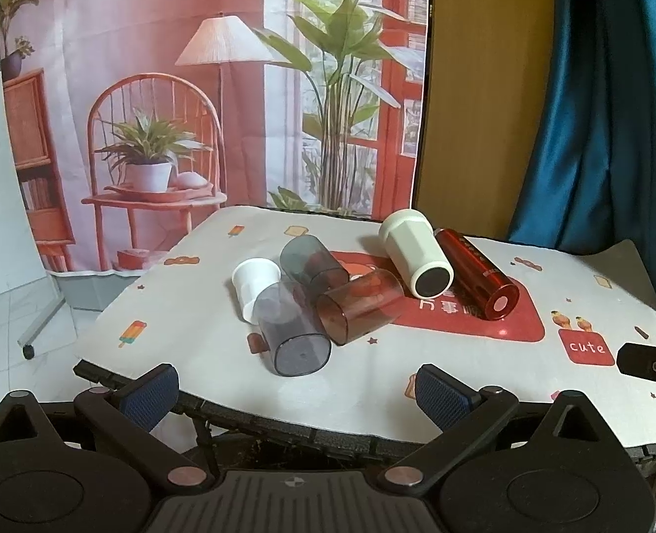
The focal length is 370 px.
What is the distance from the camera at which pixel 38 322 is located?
101.9 centimetres

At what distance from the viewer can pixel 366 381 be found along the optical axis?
14.62 inches

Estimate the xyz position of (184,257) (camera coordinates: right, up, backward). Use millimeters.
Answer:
(-232, 15, -567)

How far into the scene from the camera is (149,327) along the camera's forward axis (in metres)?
0.42

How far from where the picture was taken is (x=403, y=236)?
1.712 ft

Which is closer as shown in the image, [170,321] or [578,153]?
[170,321]

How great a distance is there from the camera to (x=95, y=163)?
0.86 meters

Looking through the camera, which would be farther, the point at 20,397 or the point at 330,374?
the point at 330,374

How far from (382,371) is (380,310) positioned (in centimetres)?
7.1

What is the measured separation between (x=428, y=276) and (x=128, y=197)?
33.00 inches

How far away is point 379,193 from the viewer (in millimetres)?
897

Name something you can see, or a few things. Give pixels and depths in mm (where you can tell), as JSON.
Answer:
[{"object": "brown see-through cup", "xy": [358, 306]}, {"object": "patterned table mat", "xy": [400, 370], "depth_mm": 385}, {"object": "white cup", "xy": [415, 252], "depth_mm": 492}, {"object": "red cup", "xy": [477, 272], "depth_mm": 485}, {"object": "white lid", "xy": [254, 285], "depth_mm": 427}, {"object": "printed backdrop", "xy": [213, 74], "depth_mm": 754}]

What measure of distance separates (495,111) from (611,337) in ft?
1.56

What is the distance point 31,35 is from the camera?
0.63m

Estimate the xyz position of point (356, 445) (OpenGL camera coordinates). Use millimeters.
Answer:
(28, -161, -304)

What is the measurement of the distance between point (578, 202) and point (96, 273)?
4.354ft

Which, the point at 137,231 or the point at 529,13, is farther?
the point at 137,231

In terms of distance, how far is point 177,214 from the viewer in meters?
0.94
